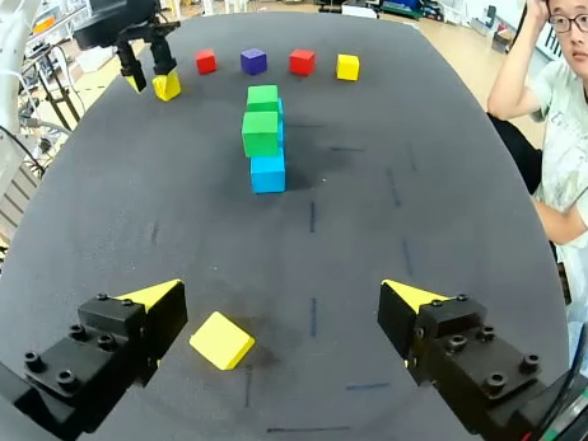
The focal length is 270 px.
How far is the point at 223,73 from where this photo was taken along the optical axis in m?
0.375

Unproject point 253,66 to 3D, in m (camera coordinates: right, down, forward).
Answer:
(-0.061, -0.231, 0.355)

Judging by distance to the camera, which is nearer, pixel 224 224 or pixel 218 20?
pixel 224 224

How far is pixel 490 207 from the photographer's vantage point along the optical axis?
0.239m

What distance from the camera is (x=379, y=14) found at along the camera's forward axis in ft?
7.698

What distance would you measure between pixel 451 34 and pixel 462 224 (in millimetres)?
3424

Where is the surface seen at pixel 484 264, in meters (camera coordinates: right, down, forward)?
(0.180, 0.048, 0.208)

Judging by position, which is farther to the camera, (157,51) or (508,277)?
(157,51)

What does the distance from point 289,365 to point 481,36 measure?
170.99 inches

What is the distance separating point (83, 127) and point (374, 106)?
1.498ft

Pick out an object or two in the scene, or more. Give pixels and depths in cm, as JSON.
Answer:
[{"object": "purple cube", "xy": [255, 61], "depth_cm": 34.9}]

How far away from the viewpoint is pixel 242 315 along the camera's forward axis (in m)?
0.195

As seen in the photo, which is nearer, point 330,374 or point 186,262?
point 330,374

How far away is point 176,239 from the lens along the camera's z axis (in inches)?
8.97

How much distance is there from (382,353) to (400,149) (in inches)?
8.54

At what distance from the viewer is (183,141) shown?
0.958 feet

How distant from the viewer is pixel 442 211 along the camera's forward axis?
0.785 feet

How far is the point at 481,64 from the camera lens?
6.128 feet
